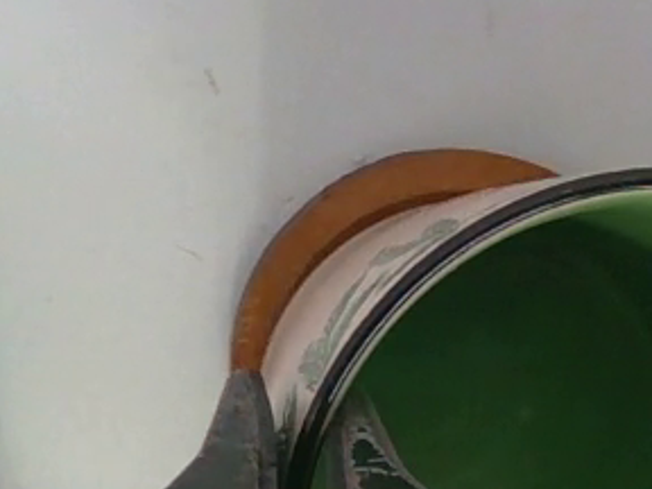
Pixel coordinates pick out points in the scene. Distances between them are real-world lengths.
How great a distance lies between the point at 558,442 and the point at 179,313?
96 millimetres

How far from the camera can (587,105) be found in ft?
0.80

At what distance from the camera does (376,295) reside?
13.2 centimetres

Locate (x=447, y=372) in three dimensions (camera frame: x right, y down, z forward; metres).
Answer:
(0.025, 0.027, 0.202)

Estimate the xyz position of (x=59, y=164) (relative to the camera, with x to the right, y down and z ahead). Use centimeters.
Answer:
(-6.3, -1.9, 23.2)

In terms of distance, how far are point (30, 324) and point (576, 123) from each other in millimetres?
144

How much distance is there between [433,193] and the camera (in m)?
0.23

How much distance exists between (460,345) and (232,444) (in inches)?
3.83

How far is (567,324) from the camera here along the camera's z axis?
202mm

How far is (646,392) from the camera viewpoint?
0.20 meters

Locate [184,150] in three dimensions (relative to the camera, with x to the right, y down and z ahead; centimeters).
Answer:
(-3.4, -2.2, 23.5)

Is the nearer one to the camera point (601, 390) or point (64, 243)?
point (601, 390)

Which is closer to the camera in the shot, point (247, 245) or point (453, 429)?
point (453, 429)

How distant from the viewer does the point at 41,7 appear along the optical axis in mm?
226

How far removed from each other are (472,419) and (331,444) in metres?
0.09

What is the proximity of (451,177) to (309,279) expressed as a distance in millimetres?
42

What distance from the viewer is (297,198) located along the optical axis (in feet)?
0.79

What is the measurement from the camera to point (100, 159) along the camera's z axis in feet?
0.77

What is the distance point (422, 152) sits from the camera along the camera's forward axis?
23.9 centimetres

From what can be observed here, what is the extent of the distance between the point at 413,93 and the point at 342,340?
0.404 ft
